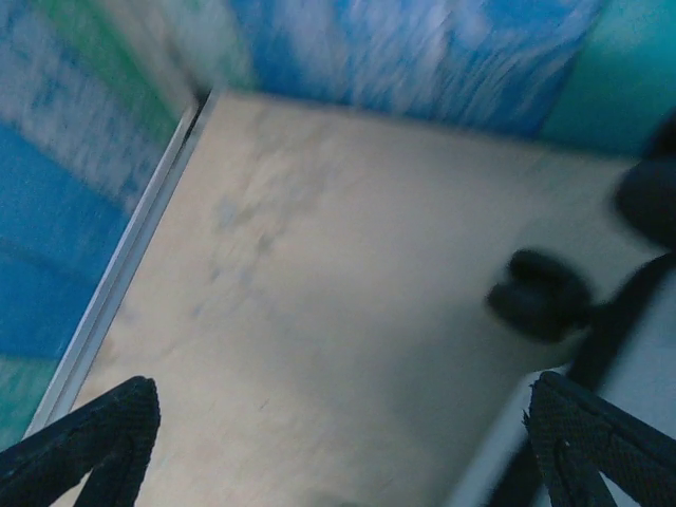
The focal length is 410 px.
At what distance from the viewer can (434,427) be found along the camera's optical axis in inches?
11.79

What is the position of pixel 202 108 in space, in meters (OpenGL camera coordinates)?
(-0.152, 0.161, -0.453)

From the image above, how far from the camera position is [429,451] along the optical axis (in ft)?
0.966

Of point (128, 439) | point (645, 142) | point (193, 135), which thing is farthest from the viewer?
point (193, 135)

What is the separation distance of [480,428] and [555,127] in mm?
262

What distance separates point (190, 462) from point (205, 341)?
91mm

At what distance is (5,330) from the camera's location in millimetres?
333

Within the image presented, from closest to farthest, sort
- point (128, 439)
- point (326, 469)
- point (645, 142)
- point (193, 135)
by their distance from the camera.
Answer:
1. point (128, 439)
2. point (326, 469)
3. point (645, 142)
4. point (193, 135)

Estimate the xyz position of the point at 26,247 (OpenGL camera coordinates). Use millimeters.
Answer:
(-255, 5, -332)

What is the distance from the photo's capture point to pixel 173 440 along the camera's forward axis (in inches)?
12.47

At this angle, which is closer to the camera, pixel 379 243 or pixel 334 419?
pixel 334 419

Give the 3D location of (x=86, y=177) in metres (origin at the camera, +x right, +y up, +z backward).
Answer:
(-0.231, 0.069, -0.372)

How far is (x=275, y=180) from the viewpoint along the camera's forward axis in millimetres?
389

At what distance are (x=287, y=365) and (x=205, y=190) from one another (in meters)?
0.185

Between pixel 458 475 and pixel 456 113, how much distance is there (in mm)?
304

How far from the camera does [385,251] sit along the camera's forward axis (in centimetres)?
35.1

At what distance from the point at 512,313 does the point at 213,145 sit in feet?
1.031

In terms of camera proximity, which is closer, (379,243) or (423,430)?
(423,430)

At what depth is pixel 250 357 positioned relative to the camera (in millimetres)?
333

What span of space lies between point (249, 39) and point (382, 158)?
16.5 cm

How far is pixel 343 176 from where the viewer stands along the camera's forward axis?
382mm

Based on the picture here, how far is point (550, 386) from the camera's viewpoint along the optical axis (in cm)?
8.5

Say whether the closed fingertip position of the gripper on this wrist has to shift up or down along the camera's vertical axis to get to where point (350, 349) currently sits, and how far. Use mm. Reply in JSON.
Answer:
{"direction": "down", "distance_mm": 42}

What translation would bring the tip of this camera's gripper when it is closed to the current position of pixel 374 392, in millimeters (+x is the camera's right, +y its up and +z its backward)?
(26, -72, -217)

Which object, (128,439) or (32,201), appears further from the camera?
(32,201)

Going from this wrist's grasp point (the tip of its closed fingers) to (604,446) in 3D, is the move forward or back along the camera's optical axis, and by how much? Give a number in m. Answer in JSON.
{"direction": "back", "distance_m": 0.027}

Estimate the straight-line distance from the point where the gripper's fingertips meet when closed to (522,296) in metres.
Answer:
0.217
